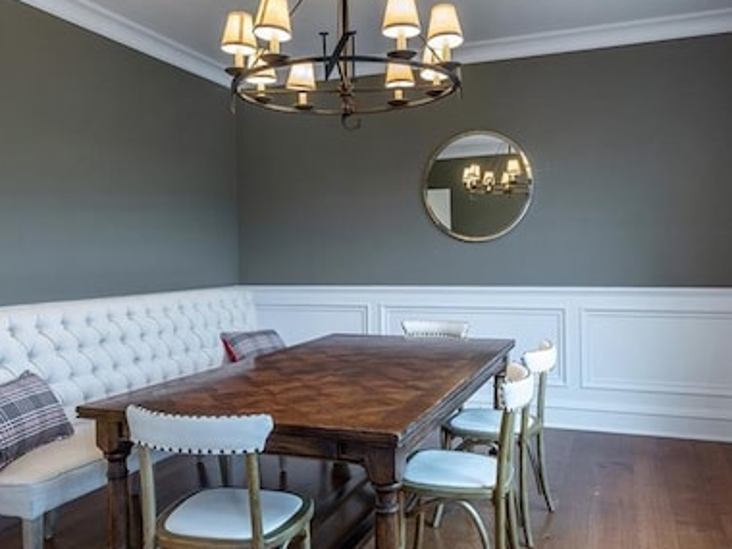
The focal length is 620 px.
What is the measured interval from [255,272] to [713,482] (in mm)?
3697

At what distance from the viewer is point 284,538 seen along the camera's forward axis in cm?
186

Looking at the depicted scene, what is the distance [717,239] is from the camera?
399 cm

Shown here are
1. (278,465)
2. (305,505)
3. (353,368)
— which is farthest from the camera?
(278,465)

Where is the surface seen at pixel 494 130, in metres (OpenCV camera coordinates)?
(0.95, -1.07, 4.54)

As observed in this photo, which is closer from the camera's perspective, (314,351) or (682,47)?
(314,351)

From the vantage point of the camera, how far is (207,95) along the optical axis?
5.04 m

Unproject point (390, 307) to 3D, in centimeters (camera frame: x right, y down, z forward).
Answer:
(20, 25, 491)

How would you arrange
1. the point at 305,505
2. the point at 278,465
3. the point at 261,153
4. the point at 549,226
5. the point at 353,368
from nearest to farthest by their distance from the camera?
1. the point at 305,505
2. the point at 353,368
3. the point at 278,465
4. the point at 549,226
5. the point at 261,153

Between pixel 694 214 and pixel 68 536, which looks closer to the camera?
pixel 68 536

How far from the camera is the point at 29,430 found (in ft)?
8.42

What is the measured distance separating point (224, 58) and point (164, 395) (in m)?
3.39

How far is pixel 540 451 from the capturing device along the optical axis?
9.55 feet

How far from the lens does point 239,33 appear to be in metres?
2.51

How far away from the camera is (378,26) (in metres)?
4.07

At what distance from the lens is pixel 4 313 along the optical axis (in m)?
2.97

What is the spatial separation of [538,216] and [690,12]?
1.61 meters

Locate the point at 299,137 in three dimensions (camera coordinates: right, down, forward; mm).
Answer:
(-537, -1133, 5164)

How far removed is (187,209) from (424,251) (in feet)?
6.02

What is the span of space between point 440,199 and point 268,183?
4.94ft

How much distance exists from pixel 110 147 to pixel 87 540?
2384 mm

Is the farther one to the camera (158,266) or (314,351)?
(158,266)

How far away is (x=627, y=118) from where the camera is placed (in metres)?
4.18
